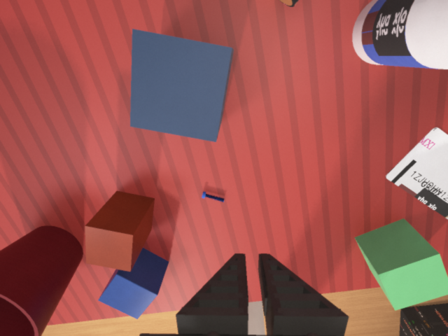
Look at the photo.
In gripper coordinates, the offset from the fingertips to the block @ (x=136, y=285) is 97 millimetres to the left, 92 millimetres down and 66 millimetres forward.
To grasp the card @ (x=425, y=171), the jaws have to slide right.
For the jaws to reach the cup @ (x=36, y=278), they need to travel 170 millimetres to the left, 68 millimetres down and 48 millimetres forward.
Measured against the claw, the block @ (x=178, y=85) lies left.
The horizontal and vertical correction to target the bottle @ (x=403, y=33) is 73 millimetres to the right and 110 millimetres up.
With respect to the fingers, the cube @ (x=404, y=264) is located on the right.
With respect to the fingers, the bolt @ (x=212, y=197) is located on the left.
